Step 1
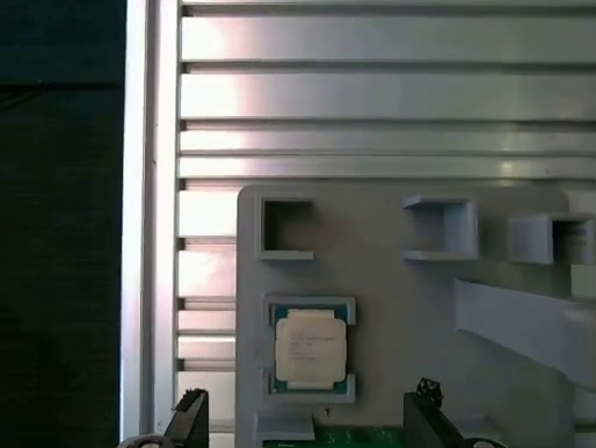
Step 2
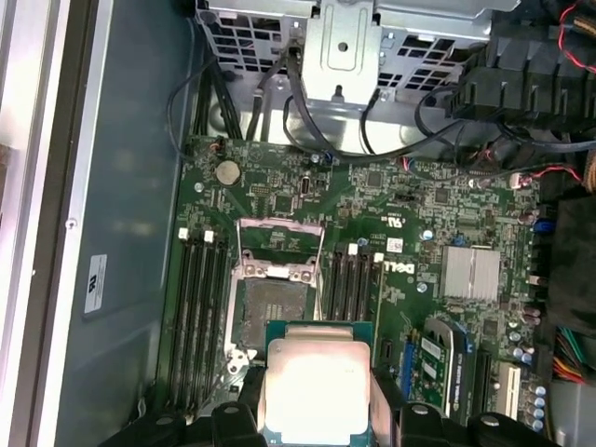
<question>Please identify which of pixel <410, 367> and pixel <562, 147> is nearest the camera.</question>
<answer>Pixel <562, 147>.</answer>
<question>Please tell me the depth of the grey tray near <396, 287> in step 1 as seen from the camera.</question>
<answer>30.0cm.</answer>
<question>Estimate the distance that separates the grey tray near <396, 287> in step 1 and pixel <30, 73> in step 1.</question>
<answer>121.5cm.</answer>
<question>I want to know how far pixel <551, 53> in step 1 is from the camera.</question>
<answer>31.6cm.</answer>
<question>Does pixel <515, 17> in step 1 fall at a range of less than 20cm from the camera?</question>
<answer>No.</answer>
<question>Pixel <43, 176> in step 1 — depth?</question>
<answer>113.6cm.</answer>
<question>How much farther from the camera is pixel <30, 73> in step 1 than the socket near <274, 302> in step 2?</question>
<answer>84.4cm.</answer>
